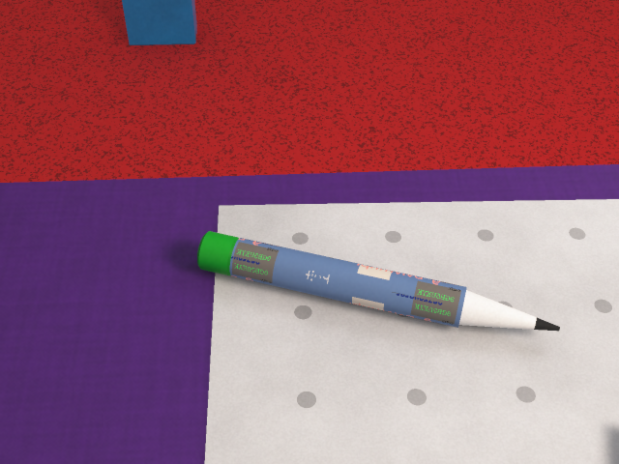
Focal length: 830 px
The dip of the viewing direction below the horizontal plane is 46°.
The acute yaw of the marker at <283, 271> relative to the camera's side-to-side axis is 16°.
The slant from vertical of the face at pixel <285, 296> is 90°.
